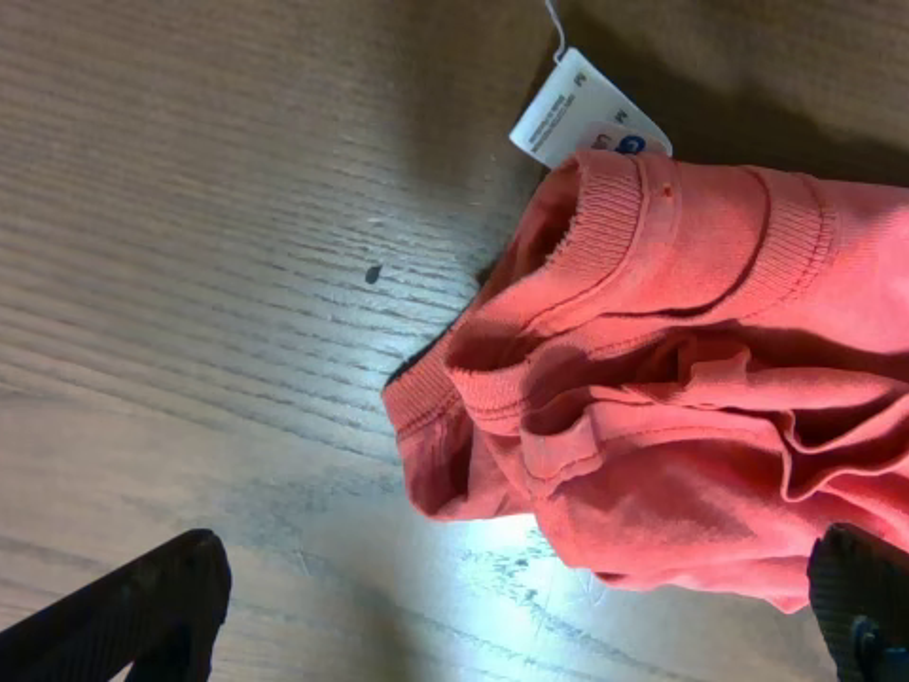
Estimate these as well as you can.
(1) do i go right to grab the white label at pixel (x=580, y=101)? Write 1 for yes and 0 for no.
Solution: 1
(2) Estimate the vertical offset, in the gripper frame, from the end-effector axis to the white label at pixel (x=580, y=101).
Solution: 5.8 centimeters up
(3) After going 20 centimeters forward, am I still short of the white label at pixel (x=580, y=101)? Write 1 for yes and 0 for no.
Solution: 0
